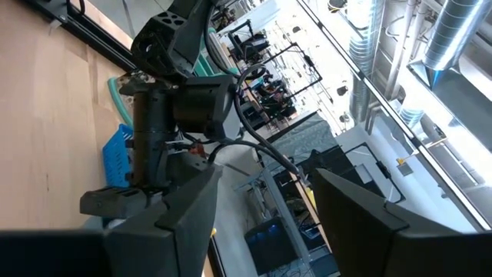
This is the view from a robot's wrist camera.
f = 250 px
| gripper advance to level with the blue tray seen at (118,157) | 24.5 cm |
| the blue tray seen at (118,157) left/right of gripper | Left |
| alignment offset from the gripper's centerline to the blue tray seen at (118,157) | 20.3 cm to the left, then 10.6 cm down |
